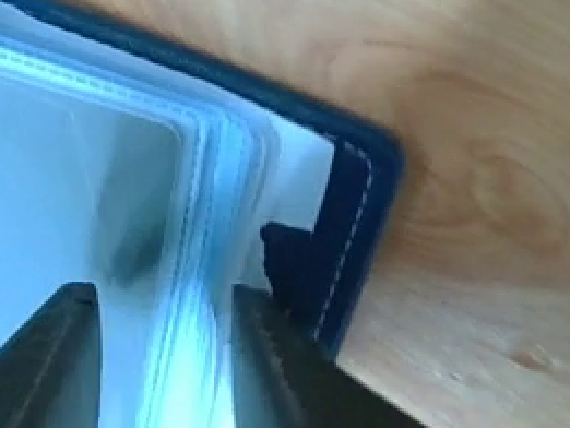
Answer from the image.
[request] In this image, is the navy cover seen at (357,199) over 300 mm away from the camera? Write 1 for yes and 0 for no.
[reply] 0
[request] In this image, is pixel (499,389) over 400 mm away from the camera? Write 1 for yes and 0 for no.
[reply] 0
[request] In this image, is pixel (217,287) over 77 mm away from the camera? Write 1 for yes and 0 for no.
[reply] 1
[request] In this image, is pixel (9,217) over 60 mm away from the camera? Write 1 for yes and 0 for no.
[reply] 1
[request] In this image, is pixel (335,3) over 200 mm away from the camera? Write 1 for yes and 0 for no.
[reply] 0
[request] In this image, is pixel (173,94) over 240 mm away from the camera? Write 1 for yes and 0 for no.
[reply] 0
